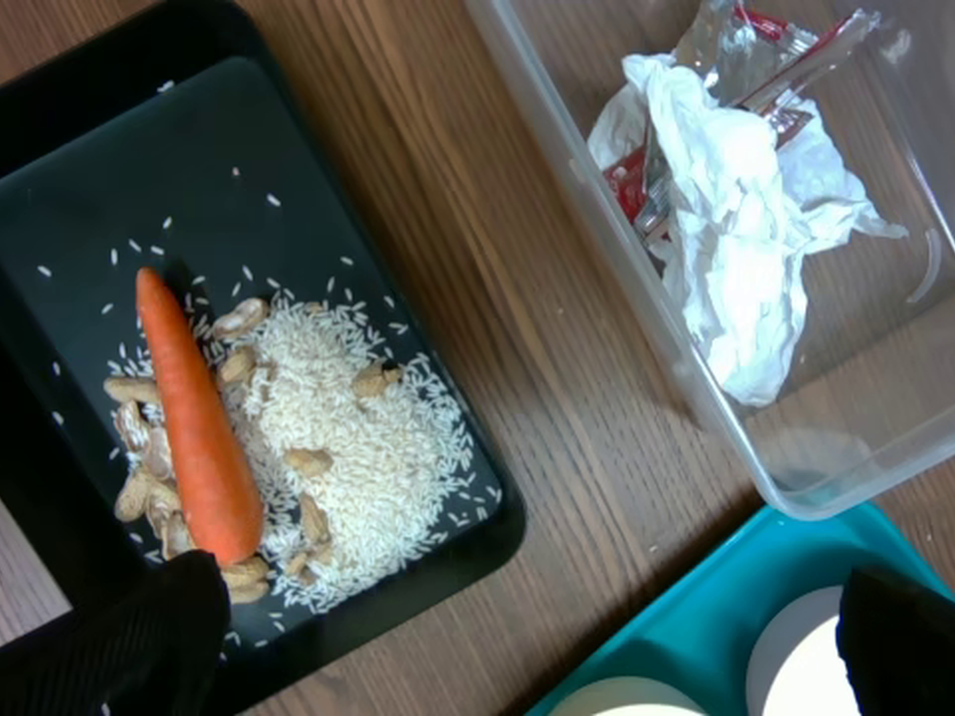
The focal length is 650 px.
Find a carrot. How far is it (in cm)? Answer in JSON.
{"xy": [221, 506], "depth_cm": 28.0}
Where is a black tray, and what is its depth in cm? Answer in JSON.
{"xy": [48, 176], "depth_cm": 28.9}
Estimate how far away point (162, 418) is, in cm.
29.4
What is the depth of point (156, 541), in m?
0.302
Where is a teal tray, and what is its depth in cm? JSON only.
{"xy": [685, 645], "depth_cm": 32.8}
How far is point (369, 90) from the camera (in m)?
0.299
